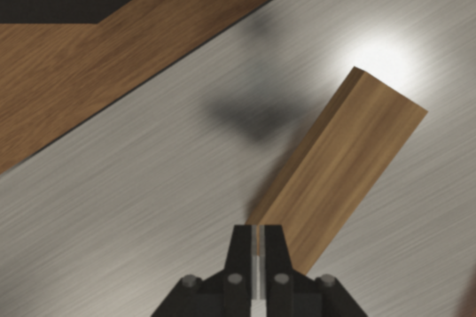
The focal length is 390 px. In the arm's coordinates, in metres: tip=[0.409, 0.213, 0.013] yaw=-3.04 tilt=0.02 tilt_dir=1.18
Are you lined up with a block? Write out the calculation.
Block: at (337, 165)
Going straight down, the gripper lands at: (258, 173)
Offset right in the image ~ 0.045 m
Offset up in the image ~ 0.016 m
Image right, in the arm's axes = (cos(yaw), sin(yaw)) = (cos(-3.04), sin(-3.04)) = (-0.995, -0.101)
Image up, in the arm's axes = (-sin(yaw), cos(yaw)) = (0.101, -0.995)
Move = offset right * image right + offset up * image up = 0.045 * (-0.995, -0.101) + 0.016 * (0.101, -0.995) = (-0.043, -0.020) m
Goal = tip + move = (0.409, 0.213) + (-0.043, -0.020) = (0.366, 0.193) m
Length of the move = sqrt((-0.043)**2 + (-0.020)**2) = 0.047 m
Lined up (within 0.02 m)? 0.047 >= 0.02, so no
